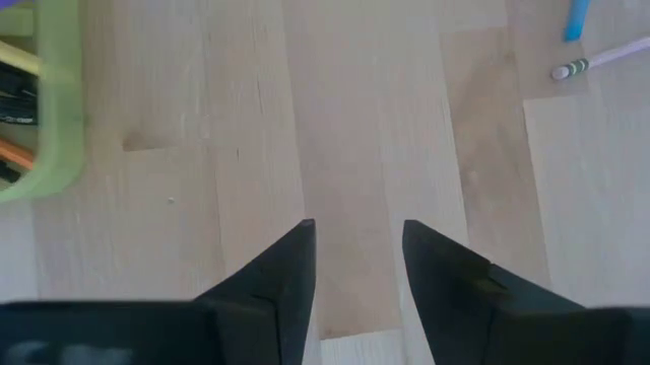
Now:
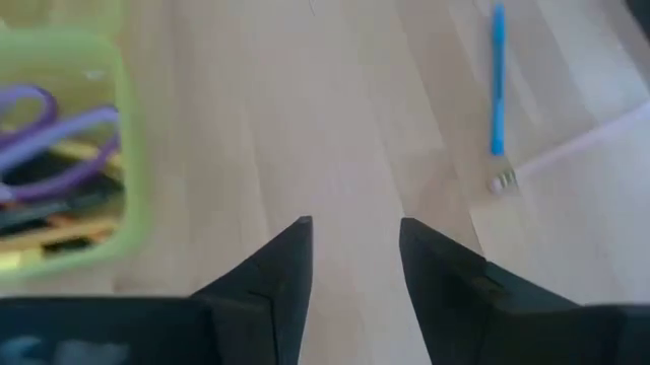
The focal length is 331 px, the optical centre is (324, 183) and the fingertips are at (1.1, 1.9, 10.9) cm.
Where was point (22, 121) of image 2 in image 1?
out of view
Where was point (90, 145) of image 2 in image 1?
out of view
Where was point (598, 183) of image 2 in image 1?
out of view
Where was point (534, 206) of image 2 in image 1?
[601, 104]
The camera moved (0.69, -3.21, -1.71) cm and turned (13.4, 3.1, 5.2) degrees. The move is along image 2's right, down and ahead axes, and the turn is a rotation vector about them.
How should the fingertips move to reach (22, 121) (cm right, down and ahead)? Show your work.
In image 1: out of view, so can't triangulate
Depth: about 19.8 cm
Right of the camera: about -18.3 cm
Down from the camera: about -3.8 cm
From the fingertips = (right, down, depth) - fingertips = (-18.3, -3.8, 19.8) - (1.1, 1.9, 10.9) = (-19.4, -5.7, 8.9) cm
If I closed now, would that point be between the fingertips? no
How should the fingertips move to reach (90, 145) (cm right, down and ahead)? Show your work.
In image 1: out of view, so can't triangulate
Depth: about 21.7 cm
Right of the camera: about -15.5 cm
Down from the camera: about -2.5 cm
From the fingertips = (right, down, depth) - fingertips = (-15.5, -2.5, 21.7) - (1.1, 1.9, 10.9) = (-16.6, -4.4, 10.8) cm
If I closed now, would that point be between the fingertips? no
